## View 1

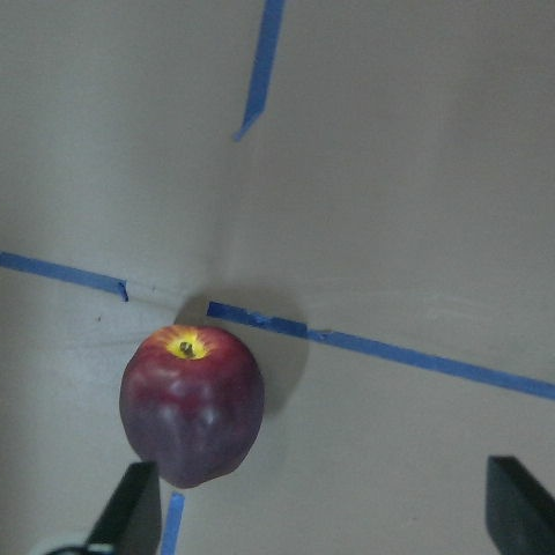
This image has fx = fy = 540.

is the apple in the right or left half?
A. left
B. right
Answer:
A.
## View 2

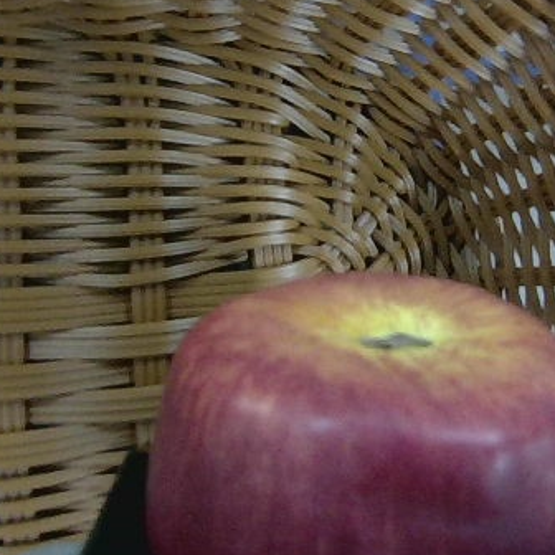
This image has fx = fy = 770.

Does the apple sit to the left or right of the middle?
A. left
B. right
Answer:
B.
